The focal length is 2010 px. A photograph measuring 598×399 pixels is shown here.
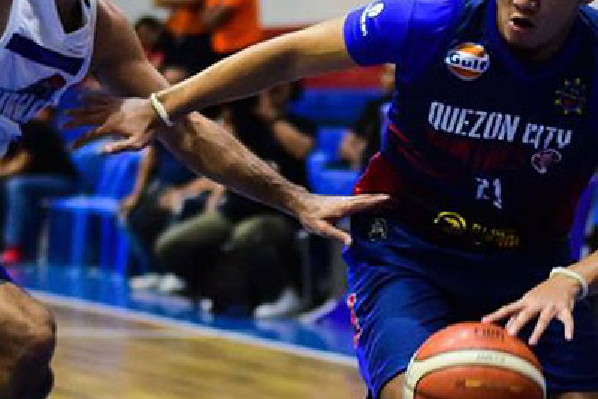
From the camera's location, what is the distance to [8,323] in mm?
4445

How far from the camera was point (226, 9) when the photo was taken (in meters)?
13.0

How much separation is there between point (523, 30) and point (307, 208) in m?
0.68

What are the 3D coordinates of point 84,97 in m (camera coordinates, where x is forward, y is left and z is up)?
(4.65, 0.50, 0.24)

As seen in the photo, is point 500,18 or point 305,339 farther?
point 305,339

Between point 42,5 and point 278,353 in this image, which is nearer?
point 42,5

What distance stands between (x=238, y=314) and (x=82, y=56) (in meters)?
7.51

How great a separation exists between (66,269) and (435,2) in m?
11.0

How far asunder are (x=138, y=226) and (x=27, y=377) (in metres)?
9.08

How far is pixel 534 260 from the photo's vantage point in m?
4.55

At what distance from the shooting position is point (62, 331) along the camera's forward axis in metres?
11.0

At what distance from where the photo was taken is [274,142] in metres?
11.6

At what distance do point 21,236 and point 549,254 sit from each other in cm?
1113

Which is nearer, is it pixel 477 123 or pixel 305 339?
pixel 477 123

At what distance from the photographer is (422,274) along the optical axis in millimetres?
4536

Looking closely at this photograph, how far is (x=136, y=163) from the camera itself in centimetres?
1414

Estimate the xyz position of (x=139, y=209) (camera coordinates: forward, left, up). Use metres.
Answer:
(13.44, 1.07, -0.07)

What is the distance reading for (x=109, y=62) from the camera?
193 inches

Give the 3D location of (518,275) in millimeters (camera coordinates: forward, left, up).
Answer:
(4529, -494, -172)

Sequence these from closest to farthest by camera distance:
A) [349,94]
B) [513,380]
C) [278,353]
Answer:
[513,380] < [278,353] < [349,94]

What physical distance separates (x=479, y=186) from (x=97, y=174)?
11.2 metres

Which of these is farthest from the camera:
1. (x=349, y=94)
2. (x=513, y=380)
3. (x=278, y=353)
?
(x=349, y=94)

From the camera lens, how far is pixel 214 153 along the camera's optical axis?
4.76m
